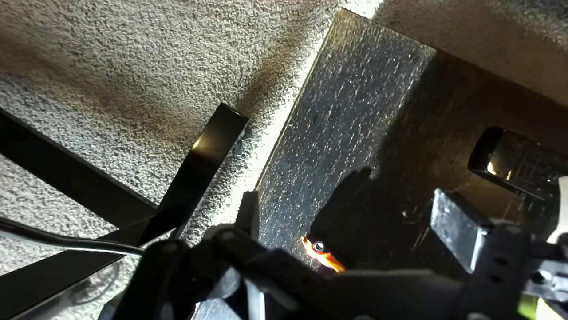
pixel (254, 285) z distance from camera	0.094 m
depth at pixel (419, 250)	0.371 m
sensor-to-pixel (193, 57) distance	0.794 m
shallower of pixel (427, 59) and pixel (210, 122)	pixel (427, 59)
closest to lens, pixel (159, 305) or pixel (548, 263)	pixel (159, 305)
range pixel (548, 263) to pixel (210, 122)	0.618 m
